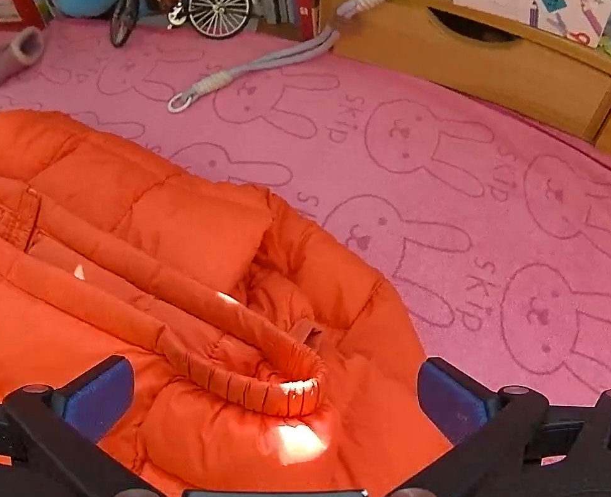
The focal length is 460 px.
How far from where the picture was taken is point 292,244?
27.2cm

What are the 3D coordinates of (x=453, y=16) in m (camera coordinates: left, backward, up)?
(-0.119, -0.326, 0.182)

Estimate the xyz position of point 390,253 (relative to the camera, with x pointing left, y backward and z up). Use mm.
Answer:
(-57, -310, -4)

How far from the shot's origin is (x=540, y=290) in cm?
29.1

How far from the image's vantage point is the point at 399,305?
0.869 feet

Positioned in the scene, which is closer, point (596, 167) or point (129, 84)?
point (596, 167)

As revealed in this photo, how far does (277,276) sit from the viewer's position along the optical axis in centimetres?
25.3

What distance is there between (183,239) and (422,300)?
154 mm

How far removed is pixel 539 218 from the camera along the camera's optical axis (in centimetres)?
31.6

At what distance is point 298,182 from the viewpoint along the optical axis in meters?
0.341

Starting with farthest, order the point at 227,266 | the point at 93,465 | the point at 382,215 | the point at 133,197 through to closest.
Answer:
1. the point at 382,215
2. the point at 133,197
3. the point at 227,266
4. the point at 93,465

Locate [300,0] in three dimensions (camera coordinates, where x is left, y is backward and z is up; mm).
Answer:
(2, -367, 213)

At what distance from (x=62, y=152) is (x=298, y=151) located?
173 millimetres

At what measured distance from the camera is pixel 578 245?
0.304 metres

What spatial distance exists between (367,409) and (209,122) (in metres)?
0.265

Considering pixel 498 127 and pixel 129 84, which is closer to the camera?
pixel 498 127

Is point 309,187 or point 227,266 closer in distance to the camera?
point 227,266

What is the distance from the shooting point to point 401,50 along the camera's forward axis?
0.357 meters

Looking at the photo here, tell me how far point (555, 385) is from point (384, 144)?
0.214m

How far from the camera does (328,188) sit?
0.337 m

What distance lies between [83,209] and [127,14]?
0.905 feet

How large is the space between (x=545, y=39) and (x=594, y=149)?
0.106 meters

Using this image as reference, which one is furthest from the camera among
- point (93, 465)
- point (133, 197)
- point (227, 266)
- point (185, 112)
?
point (185, 112)
